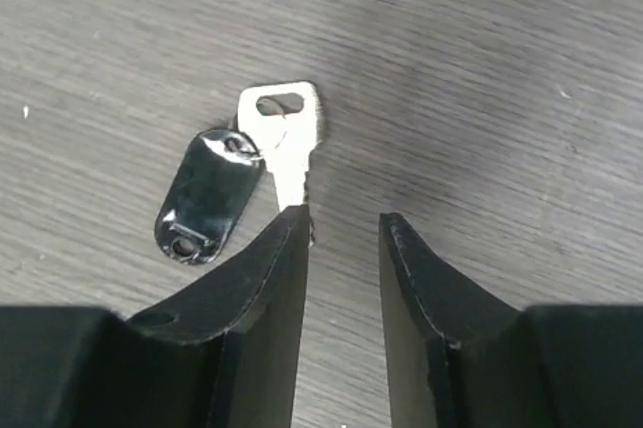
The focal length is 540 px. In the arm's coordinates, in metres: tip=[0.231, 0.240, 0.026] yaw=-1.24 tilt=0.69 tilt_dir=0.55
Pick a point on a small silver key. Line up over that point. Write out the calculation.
Small silver key: at (285, 138)
Spot straight below the gripper: (347, 216)
Error right in the picture ≈ -0.018 m
Error up in the picture ≈ 0.023 m
Picture right, in the arm's axes = (cos(yaw), sin(yaw)) = (cos(-1.24), sin(-1.24)) = (0.325, -0.946)
Picture up, in the arm's axes = (-sin(yaw), cos(yaw)) = (0.946, 0.325)
Move = error right × picture right + error up × picture up = -0.018 × (0.325, -0.946) + 0.023 × (0.946, 0.325) = (0.016, 0.025) m
Target = tip + move = (0.231, 0.240) + (0.016, 0.025) = (0.247, 0.265) m
Length of the move = √(0.016² + 0.025²) = 0.030 m
Lined up before moving (within 0.02 m)? 0.030 ≥ 0.02, so no
